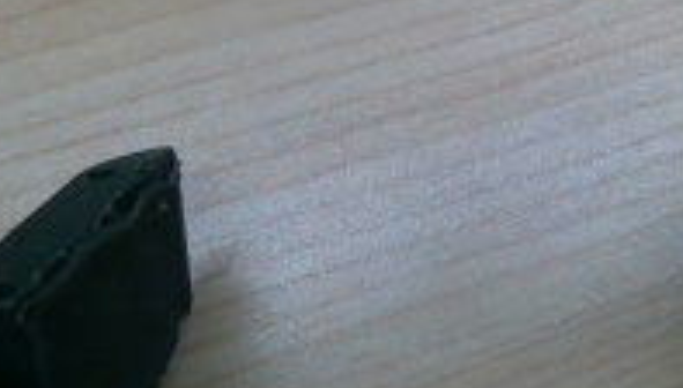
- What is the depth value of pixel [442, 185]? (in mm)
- Approx. 110mm.
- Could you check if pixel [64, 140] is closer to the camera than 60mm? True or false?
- False.
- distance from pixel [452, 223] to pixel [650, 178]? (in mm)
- Approx. 30mm.
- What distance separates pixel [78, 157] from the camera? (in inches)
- Approx. 4.6in.
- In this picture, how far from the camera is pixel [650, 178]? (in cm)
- Approx. 10.8cm.
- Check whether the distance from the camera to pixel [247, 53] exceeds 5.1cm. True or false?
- True.
